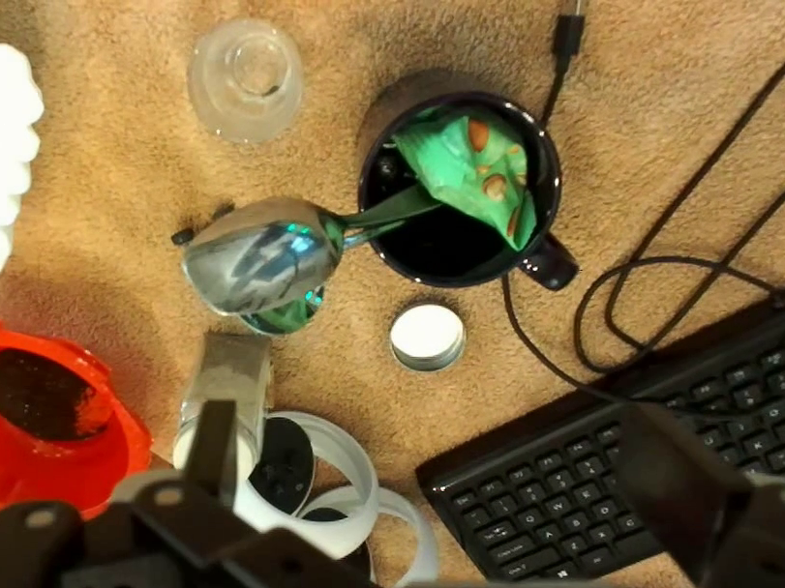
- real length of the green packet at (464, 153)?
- About 6.2cm.
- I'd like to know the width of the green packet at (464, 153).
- About 3.9cm.
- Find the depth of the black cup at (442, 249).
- About 32.0cm.
